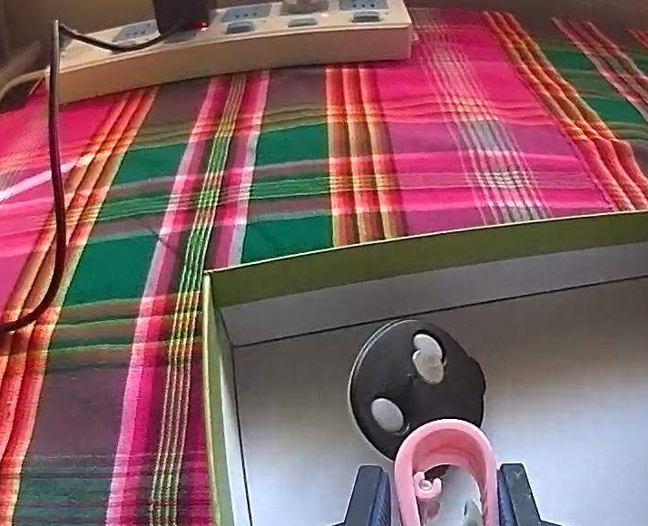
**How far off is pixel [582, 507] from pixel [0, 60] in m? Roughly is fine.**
around 0.58 m

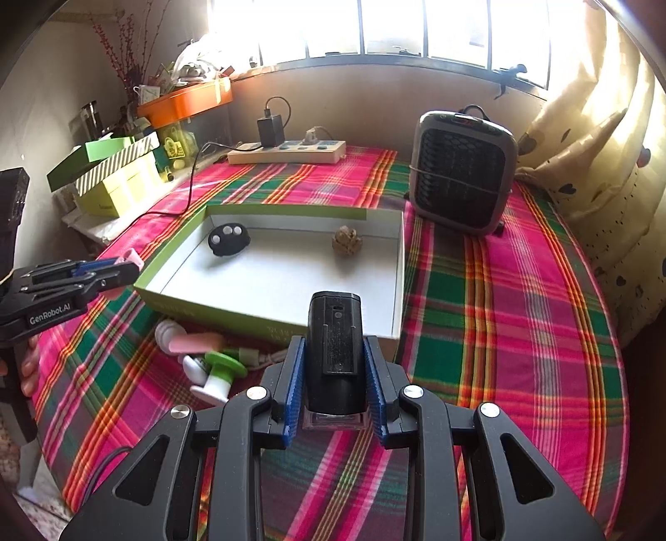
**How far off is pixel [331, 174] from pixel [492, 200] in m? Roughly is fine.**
around 0.26 m

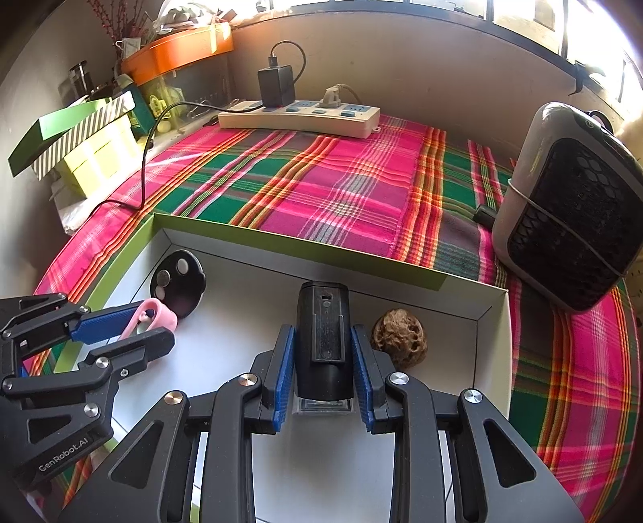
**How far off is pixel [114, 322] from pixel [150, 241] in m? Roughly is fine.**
around 0.07 m

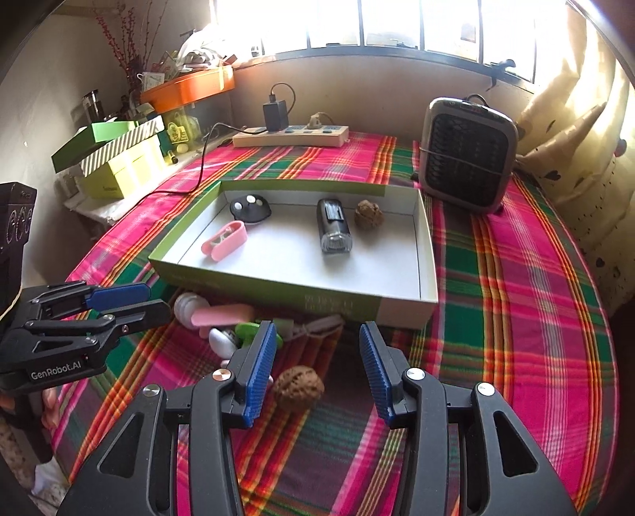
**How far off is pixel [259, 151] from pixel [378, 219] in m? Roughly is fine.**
around 0.34 m

